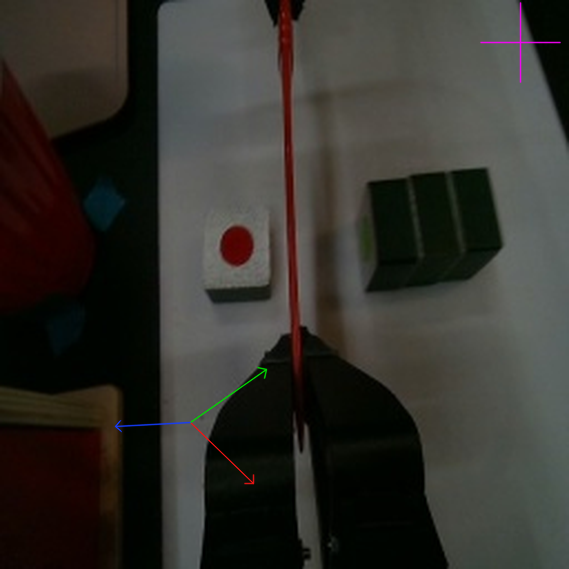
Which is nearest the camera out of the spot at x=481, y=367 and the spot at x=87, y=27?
the spot at x=481, y=367
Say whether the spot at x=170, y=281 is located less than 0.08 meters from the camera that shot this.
nope
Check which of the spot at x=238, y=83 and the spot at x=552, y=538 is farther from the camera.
the spot at x=238, y=83
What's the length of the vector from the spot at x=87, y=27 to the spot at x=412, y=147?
0.23 meters
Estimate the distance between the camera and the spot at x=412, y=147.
0.20 meters
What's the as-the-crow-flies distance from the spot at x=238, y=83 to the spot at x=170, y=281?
0.10 meters
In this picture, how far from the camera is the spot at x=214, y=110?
0.21 meters
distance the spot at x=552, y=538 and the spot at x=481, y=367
0.06 meters
